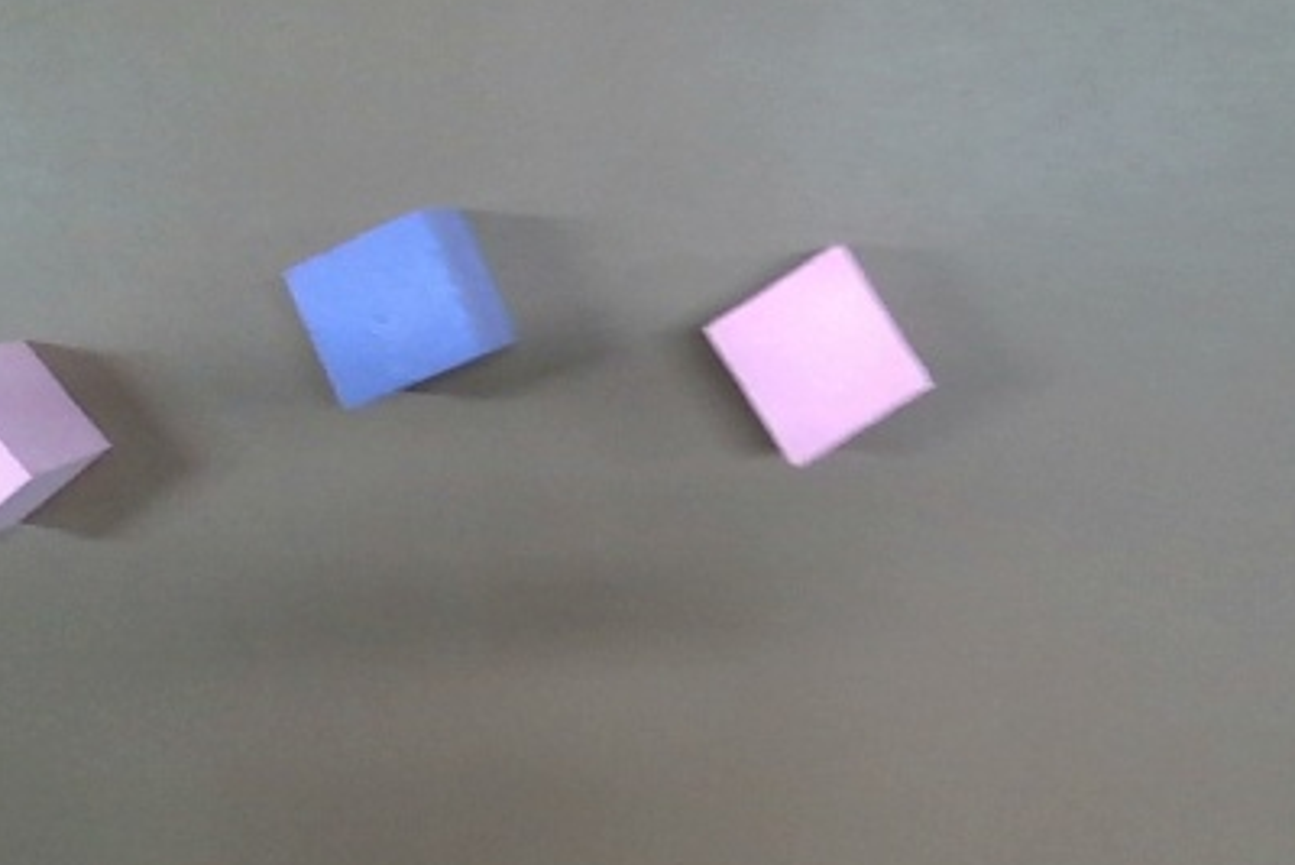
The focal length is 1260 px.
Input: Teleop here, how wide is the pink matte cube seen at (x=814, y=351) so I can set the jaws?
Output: 5.8 centimetres
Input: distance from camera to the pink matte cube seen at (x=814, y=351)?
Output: 46.3 centimetres
